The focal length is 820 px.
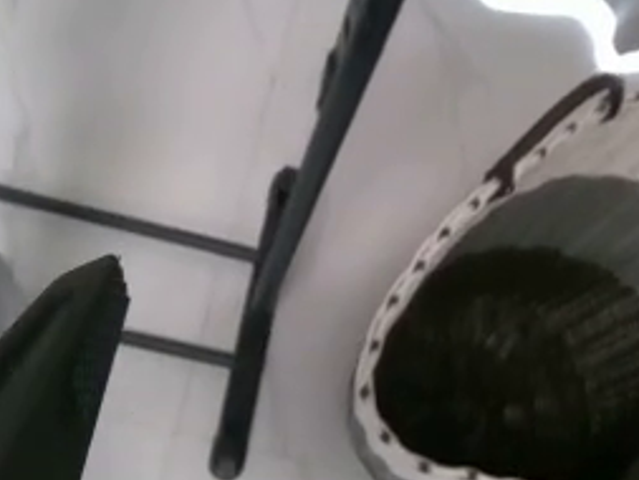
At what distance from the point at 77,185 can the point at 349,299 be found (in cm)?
37.6

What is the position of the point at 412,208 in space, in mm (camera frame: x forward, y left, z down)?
(1144, -134, -44)

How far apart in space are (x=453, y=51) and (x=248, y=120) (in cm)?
35.1

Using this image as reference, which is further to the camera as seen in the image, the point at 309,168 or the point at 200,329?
the point at 200,329

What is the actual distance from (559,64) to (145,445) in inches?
34.01

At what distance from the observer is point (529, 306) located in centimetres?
103.0

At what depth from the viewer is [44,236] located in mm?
1025

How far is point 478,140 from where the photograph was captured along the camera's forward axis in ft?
3.985

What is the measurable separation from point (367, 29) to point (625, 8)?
3.096 feet

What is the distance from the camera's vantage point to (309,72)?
47.39 inches

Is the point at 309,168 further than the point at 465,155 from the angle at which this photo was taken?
No

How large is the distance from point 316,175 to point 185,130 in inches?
19.20

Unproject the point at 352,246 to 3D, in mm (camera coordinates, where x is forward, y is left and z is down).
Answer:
(1103, -47, 9)

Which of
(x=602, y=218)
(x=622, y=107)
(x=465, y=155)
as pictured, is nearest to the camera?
(x=622, y=107)

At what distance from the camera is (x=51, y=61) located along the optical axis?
113.3 cm

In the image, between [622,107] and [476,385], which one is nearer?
[622,107]

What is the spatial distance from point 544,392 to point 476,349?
0.105m

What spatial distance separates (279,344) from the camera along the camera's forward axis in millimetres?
1027

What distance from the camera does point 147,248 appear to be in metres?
1.042

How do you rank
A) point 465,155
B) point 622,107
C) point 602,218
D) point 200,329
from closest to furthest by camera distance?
point 622,107
point 602,218
point 200,329
point 465,155

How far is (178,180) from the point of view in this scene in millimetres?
1092

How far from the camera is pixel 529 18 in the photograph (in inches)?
52.43

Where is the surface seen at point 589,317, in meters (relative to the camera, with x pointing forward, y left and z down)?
(1.017, -0.347, 0.098)
